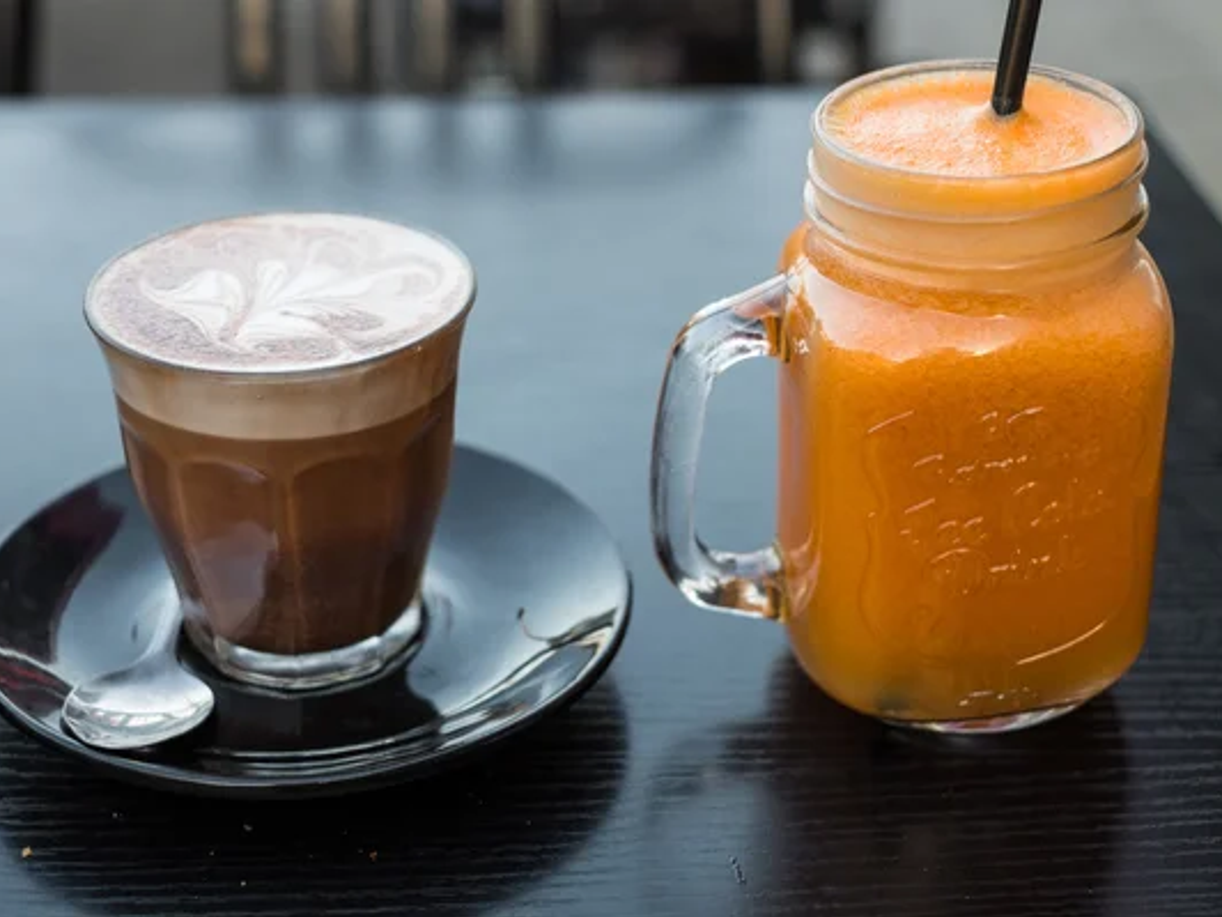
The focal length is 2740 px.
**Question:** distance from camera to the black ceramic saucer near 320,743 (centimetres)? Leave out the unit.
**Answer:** 56.7

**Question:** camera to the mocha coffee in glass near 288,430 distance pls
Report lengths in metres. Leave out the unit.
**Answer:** 0.561

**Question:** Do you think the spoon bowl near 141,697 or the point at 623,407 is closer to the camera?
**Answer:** spoon bowl near 141,697

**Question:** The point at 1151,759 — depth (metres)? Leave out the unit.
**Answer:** 0.566

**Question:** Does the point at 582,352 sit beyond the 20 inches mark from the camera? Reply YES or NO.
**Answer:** YES

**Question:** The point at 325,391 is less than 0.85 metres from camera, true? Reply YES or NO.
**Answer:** YES

